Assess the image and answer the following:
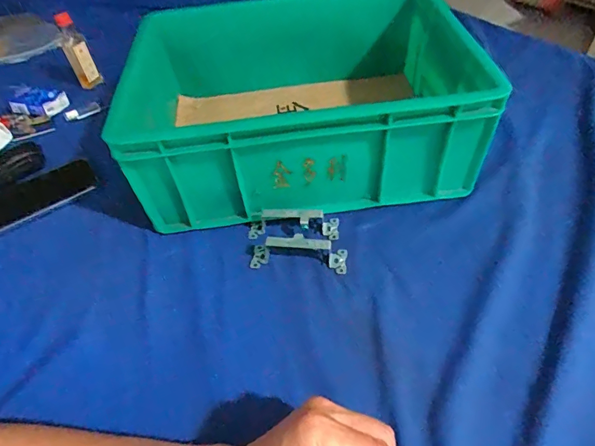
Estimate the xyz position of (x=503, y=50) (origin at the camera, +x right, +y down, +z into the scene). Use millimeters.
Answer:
(353, -296, 707)

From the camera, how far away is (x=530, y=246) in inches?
17.43

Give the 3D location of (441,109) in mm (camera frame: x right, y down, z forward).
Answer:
(140, -110, 401)

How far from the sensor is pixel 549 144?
0.558m

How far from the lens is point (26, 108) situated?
2.058ft

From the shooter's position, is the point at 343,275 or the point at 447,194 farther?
the point at 447,194

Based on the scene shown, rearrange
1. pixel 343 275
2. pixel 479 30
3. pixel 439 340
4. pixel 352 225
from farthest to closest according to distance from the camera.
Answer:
pixel 479 30, pixel 352 225, pixel 343 275, pixel 439 340

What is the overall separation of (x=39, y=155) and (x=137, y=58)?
189 millimetres

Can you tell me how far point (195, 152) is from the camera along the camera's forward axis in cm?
40.3

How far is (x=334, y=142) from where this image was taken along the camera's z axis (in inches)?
16.52

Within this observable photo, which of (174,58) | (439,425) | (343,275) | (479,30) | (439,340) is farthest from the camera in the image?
(479,30)

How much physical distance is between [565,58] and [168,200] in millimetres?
672

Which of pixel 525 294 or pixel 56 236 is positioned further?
pixel 56 236

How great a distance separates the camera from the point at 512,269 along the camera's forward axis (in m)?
0.427

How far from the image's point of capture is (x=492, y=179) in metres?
0.510

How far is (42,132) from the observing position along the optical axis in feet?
2.066

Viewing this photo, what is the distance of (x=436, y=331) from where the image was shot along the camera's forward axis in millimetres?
396

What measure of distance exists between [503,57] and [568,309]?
471 millimetres

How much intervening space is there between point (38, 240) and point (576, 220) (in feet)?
2.055

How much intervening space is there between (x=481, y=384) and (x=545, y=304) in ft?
0.354

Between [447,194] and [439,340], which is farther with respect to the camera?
[447,194]

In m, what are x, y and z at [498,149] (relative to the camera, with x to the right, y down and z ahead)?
(0.268, -0.098, 0.549)

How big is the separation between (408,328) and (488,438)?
11.0 centimetres
